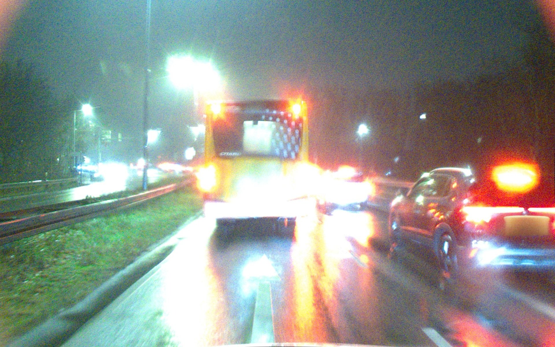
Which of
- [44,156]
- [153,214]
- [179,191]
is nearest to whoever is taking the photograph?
[153,214]

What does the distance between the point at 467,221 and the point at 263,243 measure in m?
5.26

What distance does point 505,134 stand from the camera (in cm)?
2548

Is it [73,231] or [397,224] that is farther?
[397,224]

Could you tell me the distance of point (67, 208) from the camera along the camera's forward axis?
9.38m

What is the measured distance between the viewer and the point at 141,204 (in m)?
14.3

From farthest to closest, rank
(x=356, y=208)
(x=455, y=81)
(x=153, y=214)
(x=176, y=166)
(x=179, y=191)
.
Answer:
(x=176, y=166) > (x=455, y=81) > (x=179, y=191) > (x=356, y=208) > (x=153, y=214)

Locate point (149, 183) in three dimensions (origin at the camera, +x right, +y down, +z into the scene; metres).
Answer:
(-5.18, 0.47, 18.18)

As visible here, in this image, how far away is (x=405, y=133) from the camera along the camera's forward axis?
1946 inches

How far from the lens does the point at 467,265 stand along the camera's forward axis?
618cm

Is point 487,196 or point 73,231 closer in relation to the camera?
point 487,196

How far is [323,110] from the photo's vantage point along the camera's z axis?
5836cm

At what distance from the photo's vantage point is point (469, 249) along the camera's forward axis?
6040 millimetres

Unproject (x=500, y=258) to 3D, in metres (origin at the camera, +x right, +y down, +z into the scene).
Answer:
(2.80, 1.07, 5.98)

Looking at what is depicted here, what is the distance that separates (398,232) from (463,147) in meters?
24.9

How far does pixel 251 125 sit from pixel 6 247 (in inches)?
218

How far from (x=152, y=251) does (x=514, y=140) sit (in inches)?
812

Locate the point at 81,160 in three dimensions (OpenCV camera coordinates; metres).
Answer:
(-22.43, -1.07, 52.34)

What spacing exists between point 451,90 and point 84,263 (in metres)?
46.3

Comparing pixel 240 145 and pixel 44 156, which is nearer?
pixel 240 145

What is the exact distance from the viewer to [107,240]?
9.06m

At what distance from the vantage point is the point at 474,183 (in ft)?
20.7

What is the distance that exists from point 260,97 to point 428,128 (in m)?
41.2
